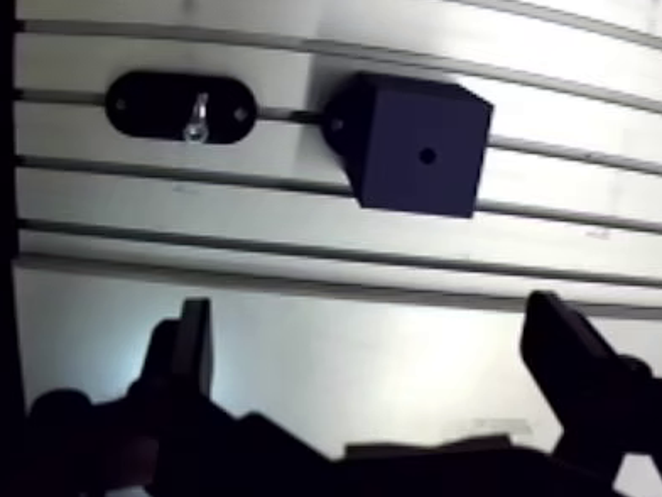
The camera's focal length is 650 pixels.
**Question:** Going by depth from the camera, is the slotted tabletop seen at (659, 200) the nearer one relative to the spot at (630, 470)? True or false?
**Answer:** true

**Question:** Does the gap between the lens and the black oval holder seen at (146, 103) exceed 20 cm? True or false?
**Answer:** true

